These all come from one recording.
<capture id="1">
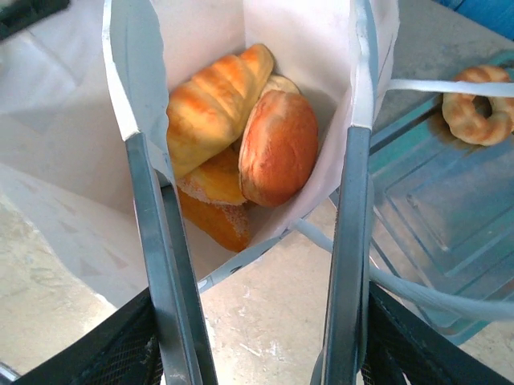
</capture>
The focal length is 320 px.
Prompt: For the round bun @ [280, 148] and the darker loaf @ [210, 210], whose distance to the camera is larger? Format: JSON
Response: {"answer": "darker loaf"}

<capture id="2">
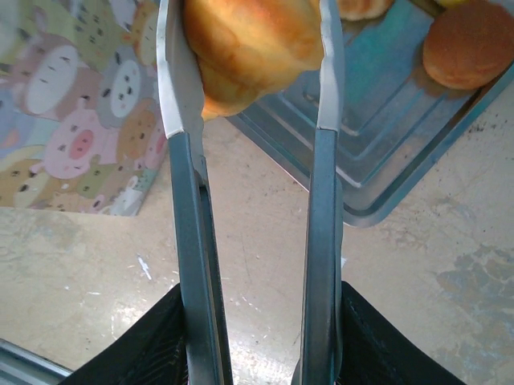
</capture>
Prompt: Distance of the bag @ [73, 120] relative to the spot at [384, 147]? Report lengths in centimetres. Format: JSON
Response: {"answer_cm": 32.0}

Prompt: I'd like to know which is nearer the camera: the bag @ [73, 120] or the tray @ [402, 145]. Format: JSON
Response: {"answer": "bag"}

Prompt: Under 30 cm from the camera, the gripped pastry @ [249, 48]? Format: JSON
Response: {"answer": true}

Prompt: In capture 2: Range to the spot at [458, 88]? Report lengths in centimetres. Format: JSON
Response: {"answer_cm": 35.7}

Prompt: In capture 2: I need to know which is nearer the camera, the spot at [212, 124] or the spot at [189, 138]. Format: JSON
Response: {"answer": "spot at [189, 138]"}

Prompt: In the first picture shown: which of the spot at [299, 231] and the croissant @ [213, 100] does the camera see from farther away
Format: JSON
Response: {"answer": "spot at [299, 231]"}

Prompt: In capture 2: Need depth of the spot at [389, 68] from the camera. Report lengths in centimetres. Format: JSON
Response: {"answer_cm": 38.1}

